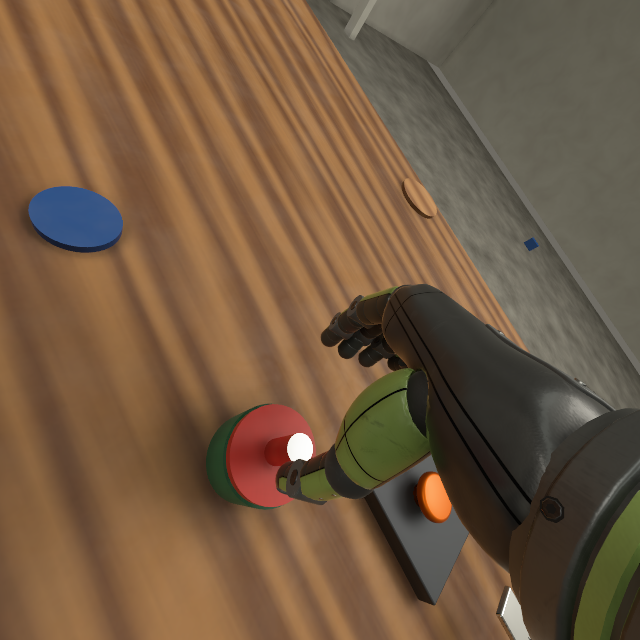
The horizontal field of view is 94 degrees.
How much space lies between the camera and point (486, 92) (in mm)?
5312

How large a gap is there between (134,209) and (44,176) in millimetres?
66

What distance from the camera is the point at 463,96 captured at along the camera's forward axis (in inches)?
219.04

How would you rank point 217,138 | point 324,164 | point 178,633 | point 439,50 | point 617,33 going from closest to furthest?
point 178,633
point 217,138
point 324,164
point 617,33
point 439,50

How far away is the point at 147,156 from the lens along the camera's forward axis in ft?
1.026

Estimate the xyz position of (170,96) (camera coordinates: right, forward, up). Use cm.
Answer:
(-18.4, 36.5, 27.5)

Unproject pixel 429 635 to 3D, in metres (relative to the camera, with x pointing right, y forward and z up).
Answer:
(0.100, 0.272, -0.289)

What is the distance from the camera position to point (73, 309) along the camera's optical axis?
0.223 meters

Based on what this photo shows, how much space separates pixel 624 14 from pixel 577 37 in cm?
48.6

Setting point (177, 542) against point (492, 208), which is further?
point (492, 208)

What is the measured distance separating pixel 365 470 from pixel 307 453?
0.090 m

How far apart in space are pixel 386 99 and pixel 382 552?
415.5cm

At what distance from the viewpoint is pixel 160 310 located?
10.13 inches

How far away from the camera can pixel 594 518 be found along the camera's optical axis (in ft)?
0.156

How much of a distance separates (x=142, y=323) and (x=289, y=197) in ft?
0.860

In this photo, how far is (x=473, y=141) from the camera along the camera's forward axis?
4.833 m

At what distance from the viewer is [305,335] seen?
33.2 cm

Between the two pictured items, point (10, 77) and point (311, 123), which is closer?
point (10, 77)

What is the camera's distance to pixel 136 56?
14.22 inches

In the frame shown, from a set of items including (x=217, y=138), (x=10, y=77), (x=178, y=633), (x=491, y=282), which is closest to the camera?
(x=178, y=633)

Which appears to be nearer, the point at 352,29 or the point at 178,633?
the point at 178,633

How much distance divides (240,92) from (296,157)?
0.125 meters

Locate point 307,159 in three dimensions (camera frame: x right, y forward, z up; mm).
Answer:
(-20, 474, 256)
